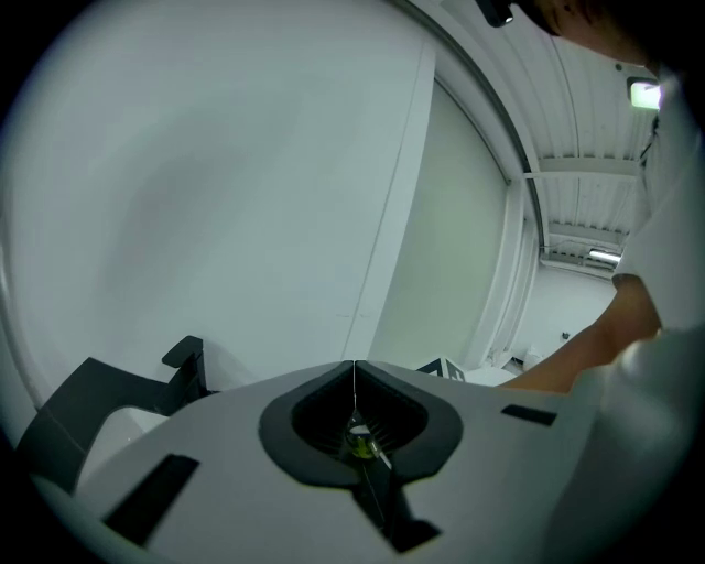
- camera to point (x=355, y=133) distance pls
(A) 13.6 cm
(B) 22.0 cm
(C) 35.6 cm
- (C)
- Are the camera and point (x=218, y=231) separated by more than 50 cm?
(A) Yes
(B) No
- (B)
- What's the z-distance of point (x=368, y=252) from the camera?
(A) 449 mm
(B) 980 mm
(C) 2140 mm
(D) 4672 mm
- (A)
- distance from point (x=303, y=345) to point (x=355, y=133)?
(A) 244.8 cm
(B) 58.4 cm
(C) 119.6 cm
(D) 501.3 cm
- (B)
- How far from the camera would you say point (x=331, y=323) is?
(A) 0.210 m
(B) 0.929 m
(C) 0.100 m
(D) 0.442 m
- (D)
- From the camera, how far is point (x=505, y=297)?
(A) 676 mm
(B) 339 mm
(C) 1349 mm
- (C)
